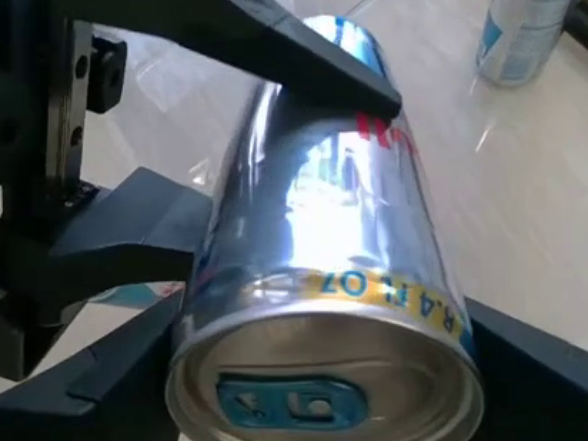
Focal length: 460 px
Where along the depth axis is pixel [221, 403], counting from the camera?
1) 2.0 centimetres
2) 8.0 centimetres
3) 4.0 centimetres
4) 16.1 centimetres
2)
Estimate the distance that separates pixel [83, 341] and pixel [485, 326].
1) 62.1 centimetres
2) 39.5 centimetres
2)
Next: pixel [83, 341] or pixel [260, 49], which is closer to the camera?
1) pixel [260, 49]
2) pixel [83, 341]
1)
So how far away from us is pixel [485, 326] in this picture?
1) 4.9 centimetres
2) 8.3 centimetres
2)
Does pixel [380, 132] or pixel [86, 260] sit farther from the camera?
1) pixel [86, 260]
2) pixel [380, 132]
1)
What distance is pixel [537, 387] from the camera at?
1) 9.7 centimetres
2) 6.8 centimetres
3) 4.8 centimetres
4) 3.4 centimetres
2)
